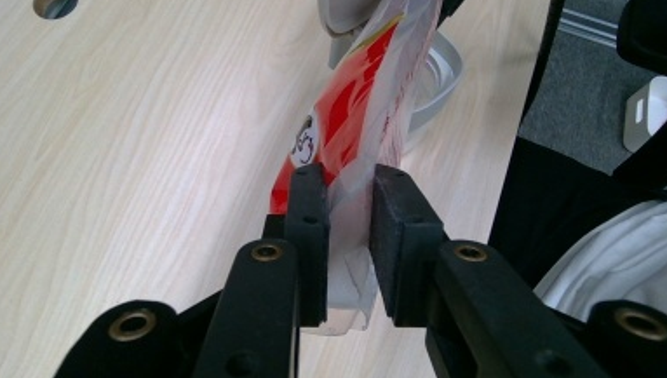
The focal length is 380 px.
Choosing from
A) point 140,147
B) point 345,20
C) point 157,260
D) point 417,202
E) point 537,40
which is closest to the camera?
point 417,202

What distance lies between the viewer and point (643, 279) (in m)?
0.336

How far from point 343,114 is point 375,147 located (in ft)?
0.073

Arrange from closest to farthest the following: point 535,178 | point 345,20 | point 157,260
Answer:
point 345,20 < point 157,260 < point 535,178

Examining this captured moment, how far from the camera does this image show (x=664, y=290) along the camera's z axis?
0.306 meters

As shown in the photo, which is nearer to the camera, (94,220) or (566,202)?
(94,220)

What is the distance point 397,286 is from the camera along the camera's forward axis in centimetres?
8.7

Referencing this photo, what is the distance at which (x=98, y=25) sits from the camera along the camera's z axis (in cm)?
40.5

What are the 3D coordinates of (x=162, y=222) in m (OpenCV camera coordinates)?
(-0.158, 0.031, 0.342)

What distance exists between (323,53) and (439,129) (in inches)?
5.78

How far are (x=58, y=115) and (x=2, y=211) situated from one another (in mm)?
105

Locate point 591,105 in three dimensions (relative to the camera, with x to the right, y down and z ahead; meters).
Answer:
(0.733, -0.238, 1.096)

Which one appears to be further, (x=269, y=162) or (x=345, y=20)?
(x=269, y=162)

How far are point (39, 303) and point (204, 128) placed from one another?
0.214 meters

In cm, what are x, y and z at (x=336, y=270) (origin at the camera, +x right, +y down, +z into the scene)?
(0.1, 2.6, 12.0)

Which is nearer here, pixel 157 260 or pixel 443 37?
pixel 443 37

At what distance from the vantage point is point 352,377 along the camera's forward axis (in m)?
0.309

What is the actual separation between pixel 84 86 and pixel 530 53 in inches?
18.59

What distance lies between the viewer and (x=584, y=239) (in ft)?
1.347

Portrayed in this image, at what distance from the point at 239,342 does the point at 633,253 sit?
44.2cm

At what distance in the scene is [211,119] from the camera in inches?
14.79

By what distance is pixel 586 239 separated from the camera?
40.8cm

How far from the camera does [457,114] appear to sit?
387 millimetres
